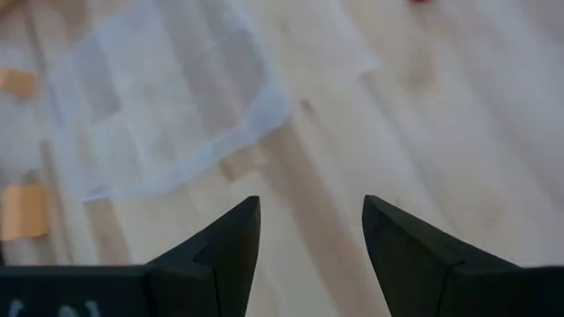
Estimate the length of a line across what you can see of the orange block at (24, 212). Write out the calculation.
Real size ≈ 6.1 cm
Opposite edges: (24, 186), (24, 237)
Apparent size = 237 − 186 = 51 px
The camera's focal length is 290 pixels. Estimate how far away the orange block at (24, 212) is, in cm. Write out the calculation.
Depth = focal length × real size ÷ apparent size = 290 × 6.1 ÷ 51 = 34.7 cm
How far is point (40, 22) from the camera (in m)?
0.412
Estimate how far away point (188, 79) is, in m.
0.318
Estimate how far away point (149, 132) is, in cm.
32.5
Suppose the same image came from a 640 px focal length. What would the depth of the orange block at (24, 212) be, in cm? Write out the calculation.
Depth = focal length × real size ÷ apparent size = 640 × 6.1 ÷ 51 = 76.5 cm
